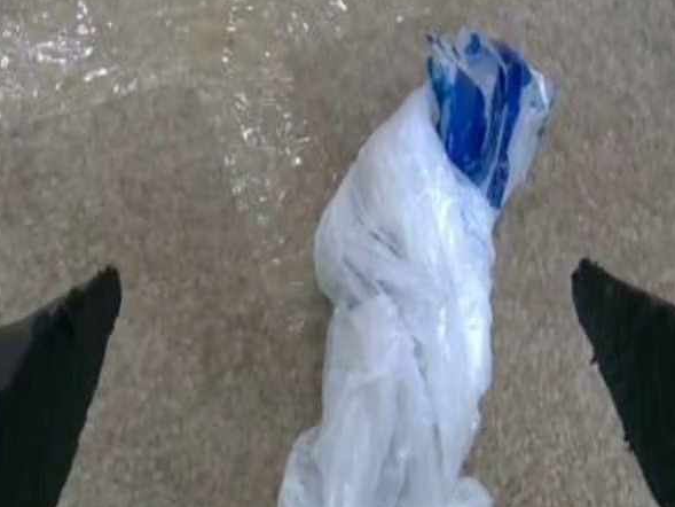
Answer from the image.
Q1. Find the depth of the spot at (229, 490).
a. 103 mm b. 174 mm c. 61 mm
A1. b.

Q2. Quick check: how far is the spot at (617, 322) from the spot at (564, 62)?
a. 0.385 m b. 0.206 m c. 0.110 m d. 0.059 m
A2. b.

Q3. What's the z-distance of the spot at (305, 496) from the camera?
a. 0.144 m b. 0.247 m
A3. a.

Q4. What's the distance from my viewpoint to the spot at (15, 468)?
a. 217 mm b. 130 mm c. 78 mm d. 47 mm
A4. c.

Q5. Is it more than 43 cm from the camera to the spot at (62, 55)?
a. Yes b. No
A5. b.

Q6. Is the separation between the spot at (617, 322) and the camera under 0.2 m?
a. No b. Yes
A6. b.

